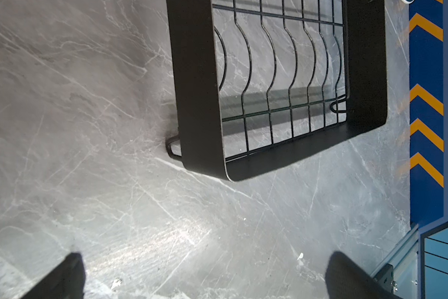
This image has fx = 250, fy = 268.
(1) In this picture, how far from the camera is the rack near column 193, row 60?
Solution: 159 mm.
(2) In the tool frame, what is the left/right and up/down move toward the rack near column 193, row 60?
Solution: Left 10 mm, then up 51 mm.
